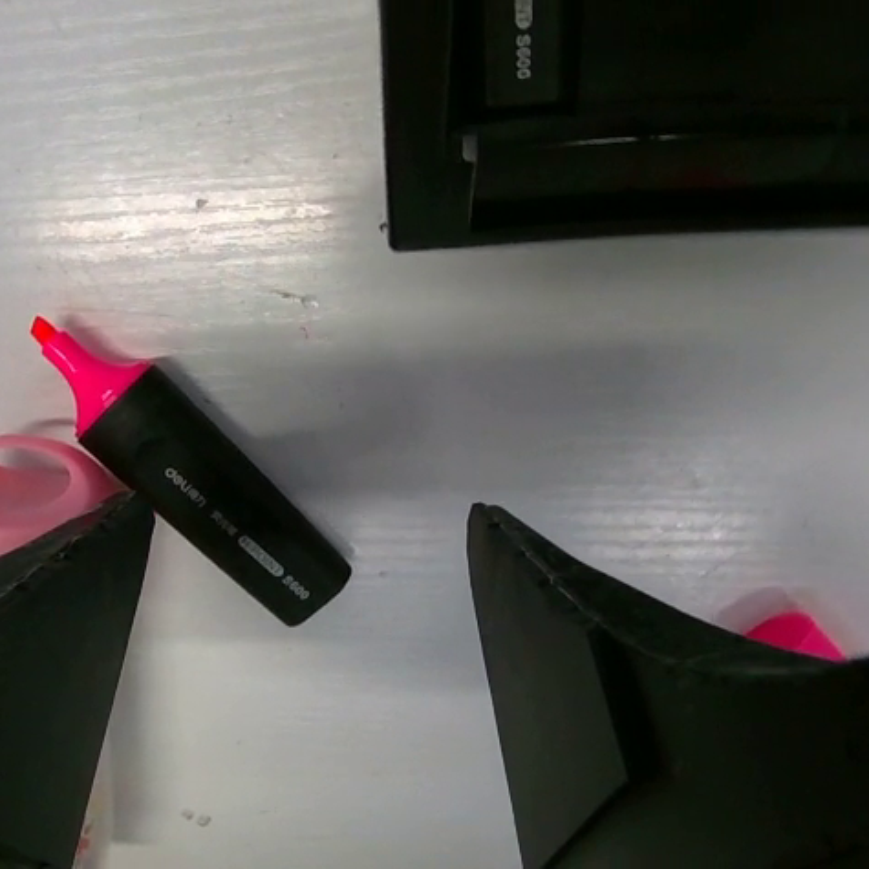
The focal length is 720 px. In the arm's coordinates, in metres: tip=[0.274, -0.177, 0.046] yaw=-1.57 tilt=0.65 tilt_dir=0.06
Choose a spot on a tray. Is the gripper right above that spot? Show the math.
Tray: at (425, 174)
Going straight down, the gripper lands at: (316, 468)
Error right in the picture ≈ 0.022 m
Error up in the picture ≈ 0.065 m
Picture right, in the arm's axes = (cos(yaw), sin(yaw)) = (cos(-1.57), sin(-1.57)) = (0.001, -1.000)
Picture up, in the arm's axes = (-sin(yaw), cos(yaw)) = (1.000, 0.001)
Move = error right × picture right + error up × picture up = 0.022 × (0.001, -1.000) + 0.065 × (1.000, 0.001) = (0.065, -0.022) m
Target = tip + move = (0.274, -0.177) + (0.065, -0.022) = (0.339, -0.199) m
Distance to move = √(0.065² + (-0.022)²) = 0.069 m
Lined up (within 0.02 m)? 0.069 ≥ 0.02, so no
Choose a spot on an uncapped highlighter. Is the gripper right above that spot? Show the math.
Uncapped highlighter: at (214, 504)
Going straight down, the gripper lands at: (316, 468)
Error right in the picture ≈ -0.023 m
Error up in the picture ≈ -0.006 m
Picture right, in the arm's axes = (cos(yaw), sin(yaw)) = (cos(-1.57), sin(-1.57)) = (0.001, -1.000)
Picture up, in the arm's axes = (-sin(yaw), cos(yaw)) = (1.000, 0.001)
Move = error right × picture right + error up × picture up = -0.023 × (0.001, -1.000) + (-0.006) × (1.000, 0.001) = (-0.006, 0.023) m
Target = tip + move = (0.274, -0.177) + (-0.006, 0.023) = (0.268, -0.154) m
Distance to move = √((-0.006)² + 0.023²) = 0.024 m
Lined up (within 0.02 m)? 0.024 ≥ 0.02, so no
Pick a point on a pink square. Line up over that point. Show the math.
Pink square: at (794, 632)
Going straight down, the gripper lands at: (316, 468)
Error right in the picture ≈ 0.122 m
Error up in the picture ≈ -0.038 m
Picture right, in the arm's axes = (cos(yaw), sin(yaw)) = (cos(-1.57), sin(-1.57)) = (0.001, -1.000)
Picture up, in the arm's axes = (-sin(yaw), cos(yaw)) = (1.000, 0.001)
Move = error right × picture right + error up × picture up = 0.122 × (0.001, -1.000) + (-0.038) × (1.000, 0.001) = (-0.038, -0.122) m
Target = tip + move = (0.274, -0.177) + (-0.038, -0.122) = (0.236, -0.299) m
Distance to move = √((-0.038)² + (-0.122)²) = 0.128 m
Lined up before the move (within 0.02 m)? 0.128 ≥ 0.02, so no
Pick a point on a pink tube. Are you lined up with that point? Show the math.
Pink tube: at (4, 513)
Going straight down, the gripper lands at: (316, 468)
Error right in the picture ≈ -0.066 m
Error up in the picture ≈ -0.003 m
Picture right, in the arm's axes = (cos(yaw), sin(yaw)) = (cos(-1.57), sin(-1.57)) = (0.001, -1.000)
Picture up, in the arm's axes = (-sin(yaw), cos(yaw)) = (1.000, 0.001)
Move = error right × picture right + error up × picture up = -0.066 × (0.001, -1.000) + (-0.003) × (1.000, 0.001) = (-0.003, 0.066) m
Target = tip + move = (0.274, -0.177) + (-0.003, 0.066) = (0.271, -0.111) m
Distance to move = √((-0.003)² + 0.066²) = 0.066 m
Lined up (within 0.02 m)? 0.066 ≥ 0.02, so no
